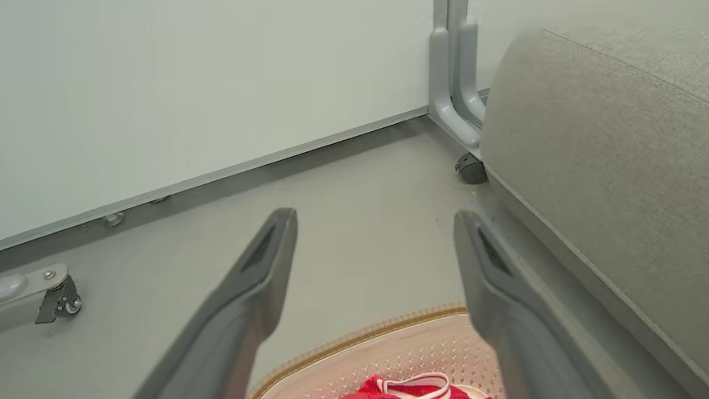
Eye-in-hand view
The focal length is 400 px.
Question: Can you tell me whether the spot at [206, 214] or the basket at [346, 358] is closer to the camera?
Answer: the basket at [346, 358]

Question: In this photo, does the spot at [669, 163] lie less than 50 centimeters from the point the shot was taken from?
Answer: yes

Question: What's the length of the vector from the spot at [218, 311] to the basket at [346, 358] in centimeters?
Answer: 35.0 centimeters

Question: What is the direct line distance between the spot at [28, 336] and the spot at [653, 353] in centimeters?
Answer: 85.4 centimeters

Question: The spot at [28, 336]: more than 130 centimeters from the lens or not?
Answer: no

Question: For this image, is the camera closer to the spot at [218, 311] or not, when compared with the spot at [331, 120]?
Answer: yes

Question: Which is closer to the camera if you compare the spot at [292, 164] and the spot at [653, 353]?
Answer: the spot at [653, 353]

